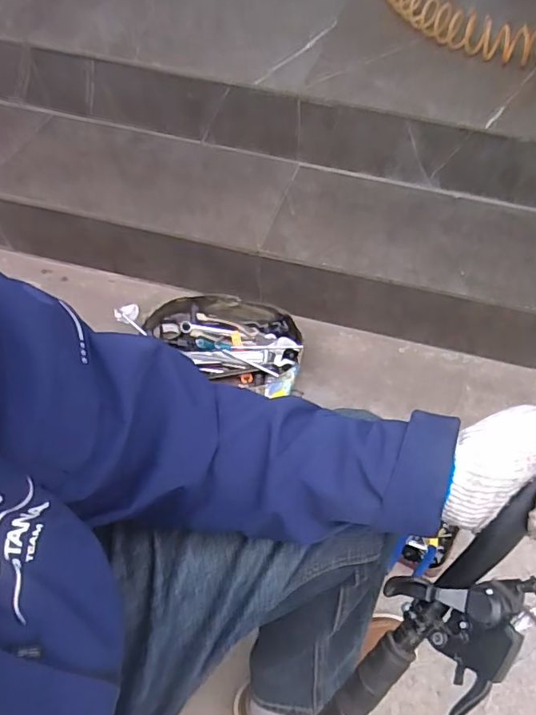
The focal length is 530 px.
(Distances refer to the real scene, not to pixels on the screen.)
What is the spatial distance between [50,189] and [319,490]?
3.443 ft

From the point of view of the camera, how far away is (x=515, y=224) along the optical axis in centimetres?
104.8

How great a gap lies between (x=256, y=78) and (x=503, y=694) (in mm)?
1190

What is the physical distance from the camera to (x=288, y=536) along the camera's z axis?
369 millimetres

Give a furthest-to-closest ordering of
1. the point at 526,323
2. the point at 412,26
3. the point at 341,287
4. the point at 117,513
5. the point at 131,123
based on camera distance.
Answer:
the point at 131,123
the point at 412,26
the point at 341,287
the point at 526,323
the point at 117,513

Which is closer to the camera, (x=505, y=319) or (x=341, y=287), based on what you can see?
(x=505, y=319)

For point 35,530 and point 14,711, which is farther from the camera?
point 35,530

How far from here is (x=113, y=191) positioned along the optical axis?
1.184 metres

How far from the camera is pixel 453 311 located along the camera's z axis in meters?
1.006

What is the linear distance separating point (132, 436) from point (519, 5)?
4.498 ft

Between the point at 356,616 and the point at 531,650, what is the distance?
1.195 ft

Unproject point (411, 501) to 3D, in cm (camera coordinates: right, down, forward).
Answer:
(10.0, 10.1, 34.7)

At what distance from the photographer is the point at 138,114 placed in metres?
1.311

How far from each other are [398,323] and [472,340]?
15.5 cm

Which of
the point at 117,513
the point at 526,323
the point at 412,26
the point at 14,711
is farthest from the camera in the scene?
the point at 412,26

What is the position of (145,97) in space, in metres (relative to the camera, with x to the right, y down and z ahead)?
(-0.259, -0.561, 1.272)

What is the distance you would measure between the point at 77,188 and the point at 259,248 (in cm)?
40.9

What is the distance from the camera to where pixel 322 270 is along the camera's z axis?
105.1 cm

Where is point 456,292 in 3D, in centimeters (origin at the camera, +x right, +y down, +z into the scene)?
(35.6, -11.8, 96.9)

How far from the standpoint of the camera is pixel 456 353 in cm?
107.0

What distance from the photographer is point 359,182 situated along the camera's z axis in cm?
118.4

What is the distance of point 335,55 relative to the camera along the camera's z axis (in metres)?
1.109

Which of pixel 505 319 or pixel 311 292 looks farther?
pixel 311 292
